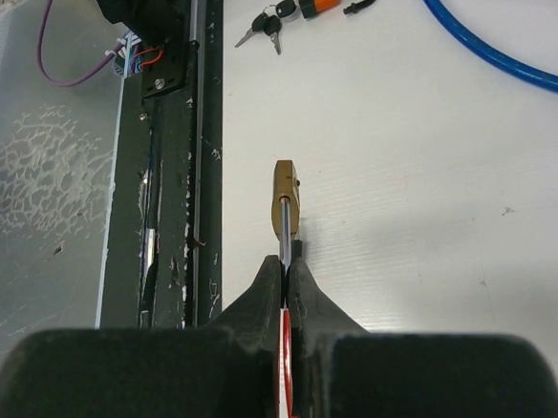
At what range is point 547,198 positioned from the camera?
278 millimetres

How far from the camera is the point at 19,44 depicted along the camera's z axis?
0.729 meters

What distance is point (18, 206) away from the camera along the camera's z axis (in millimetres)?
573

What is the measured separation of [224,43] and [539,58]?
1.146 feet

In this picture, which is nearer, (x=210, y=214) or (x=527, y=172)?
(x=527, y=172)

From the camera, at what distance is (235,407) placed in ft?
0.139

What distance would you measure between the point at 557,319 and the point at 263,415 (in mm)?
279

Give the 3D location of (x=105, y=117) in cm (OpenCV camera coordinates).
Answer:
(-24.8, -13.0, 54.3)

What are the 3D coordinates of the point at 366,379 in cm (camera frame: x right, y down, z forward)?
(0.7, 1.5, 3.1)

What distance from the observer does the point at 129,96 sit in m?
0.530

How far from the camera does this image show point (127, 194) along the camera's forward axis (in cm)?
47.4

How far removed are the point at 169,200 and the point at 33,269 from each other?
0.774 feet

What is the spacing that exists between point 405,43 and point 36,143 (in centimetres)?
56.3

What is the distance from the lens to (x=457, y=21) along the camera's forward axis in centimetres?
34.4

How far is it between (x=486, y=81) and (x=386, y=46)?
0.348 ft

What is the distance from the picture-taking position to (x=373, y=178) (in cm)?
34.4

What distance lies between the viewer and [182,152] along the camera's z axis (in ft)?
1.507

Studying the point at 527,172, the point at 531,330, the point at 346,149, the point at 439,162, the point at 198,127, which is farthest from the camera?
the point at 198,127

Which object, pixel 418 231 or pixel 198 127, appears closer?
pixel 418 231

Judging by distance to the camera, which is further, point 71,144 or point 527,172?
point 71,144

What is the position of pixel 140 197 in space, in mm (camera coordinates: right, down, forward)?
(-168, -14, 460)

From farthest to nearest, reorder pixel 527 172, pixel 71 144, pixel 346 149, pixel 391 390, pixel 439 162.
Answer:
pixel 71 144 → pixel 346 149 → pixel 439 162 → pixel 527 172 → pixel 391 390

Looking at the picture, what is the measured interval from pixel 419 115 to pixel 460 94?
0.038 meters
